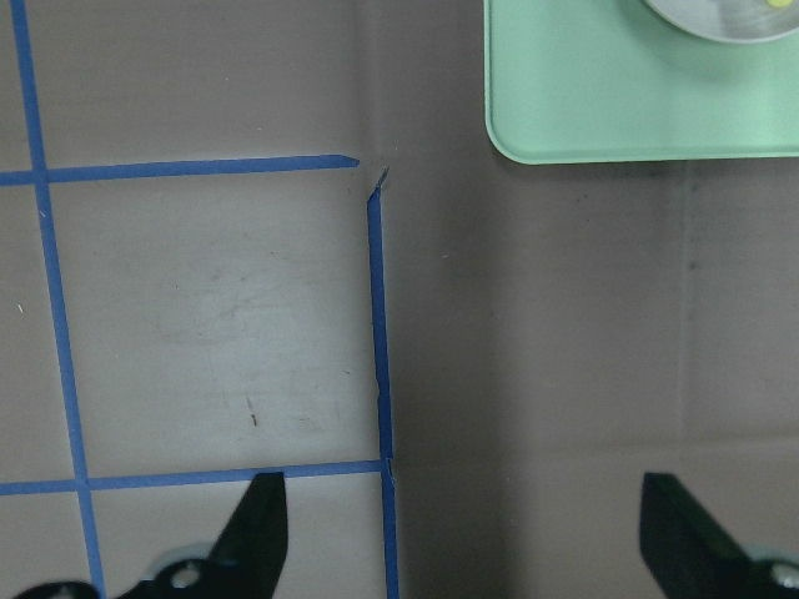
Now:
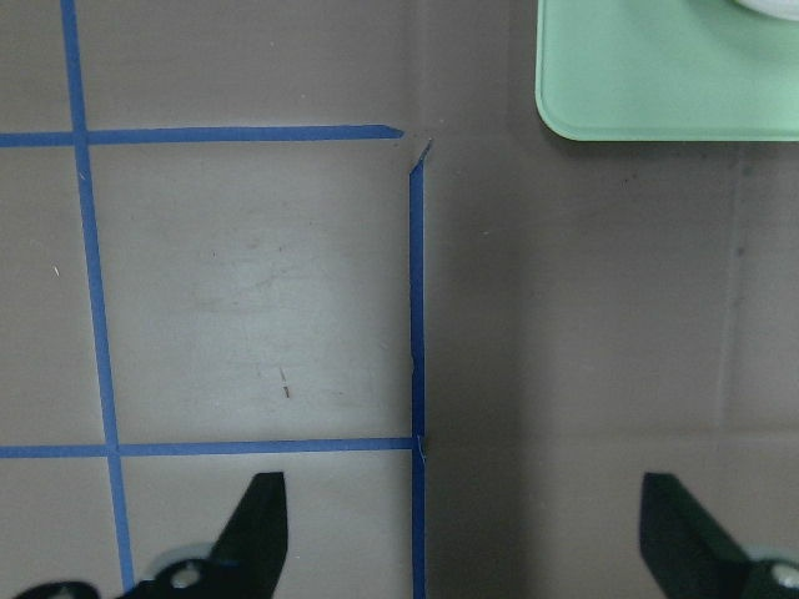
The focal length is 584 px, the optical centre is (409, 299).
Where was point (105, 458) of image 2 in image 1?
[75, 493]
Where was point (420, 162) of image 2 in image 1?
[376, 190]
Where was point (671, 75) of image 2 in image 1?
[616, 98]
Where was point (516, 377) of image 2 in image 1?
[480, 396]
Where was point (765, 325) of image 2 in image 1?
[721, 336]
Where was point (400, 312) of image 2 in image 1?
[363, 337]
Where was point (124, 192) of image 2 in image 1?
[85, 229]
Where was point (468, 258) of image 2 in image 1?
[428, 282]
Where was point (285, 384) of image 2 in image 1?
[252, 413]
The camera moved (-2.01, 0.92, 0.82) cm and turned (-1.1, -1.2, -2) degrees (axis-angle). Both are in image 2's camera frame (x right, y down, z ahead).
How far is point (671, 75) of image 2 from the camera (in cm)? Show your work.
In image 1: (616, 98)
Lens distortion: small
With the camera's turn undone = (616, 98) rotated by (1.1, 1.2, 2) degrees = (639, 91)
Shift in x = 639 - 671 = -32 px
Pixels from centre = 639 - 409 = 230 px
Depth = (focal length × move right - pixels from centre × move ahead) / shift = (584 × (-2.01) - 230 × 0.82) / (-32) = (-1173.84 - 188.6) / (-32) = -1362.44 / (-32) = 42.6 cm
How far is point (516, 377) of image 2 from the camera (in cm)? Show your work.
In image 1: (480, 396)
Lens distortion: small
With the camera's turn undone = (480, 396) rotated by (1.1, 1.2, 2) degrees = (489, 387)
Shift in x = 489 - 516 = -27 px
Pixels from centre = 489 - 409 = 80 px
Depth = (focal length × move right - pixels from centre × move ahead) / shift = (584 × (-2.01) - 80 × 0.82) / (-27) = (-1173.84 - 65.6) / (-27) = -1239.44 / (-27) = 45.9 cm
